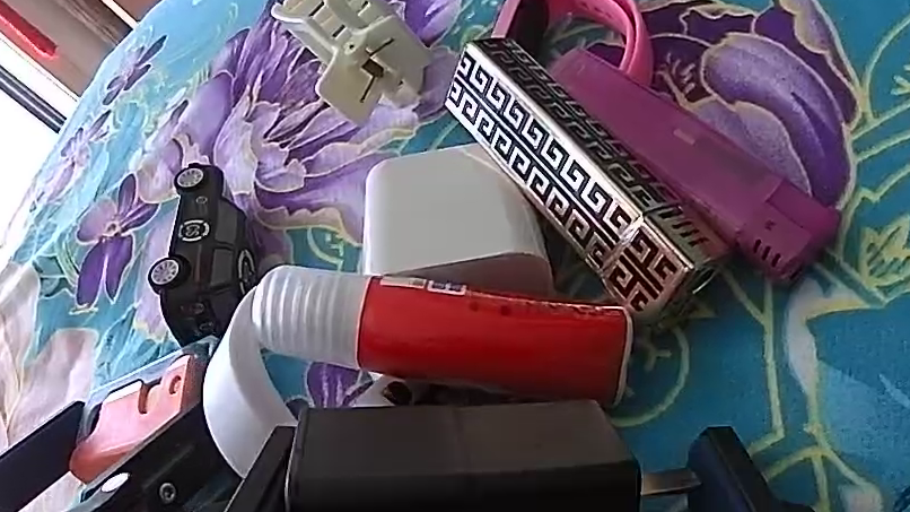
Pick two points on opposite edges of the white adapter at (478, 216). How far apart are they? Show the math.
True size ≈ 4.2 cm
Edges: (364, 202), (540, 225)
Size in pixels = √((540 - 364)² + (225 - 202)²) = 177 px
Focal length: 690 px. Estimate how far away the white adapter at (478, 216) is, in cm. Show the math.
Distance from the camera = focal length · true size / size in pixels = 690 · 4.2 / 177 = 16.4 cm
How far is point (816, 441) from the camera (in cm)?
11.2
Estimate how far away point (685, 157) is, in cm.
14.4
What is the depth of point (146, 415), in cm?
17.8
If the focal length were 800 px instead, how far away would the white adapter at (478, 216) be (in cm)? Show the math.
Distance from the camera = focal length · true size / size in pixels = 800 · 4.2 / 177 = 19.0 cm
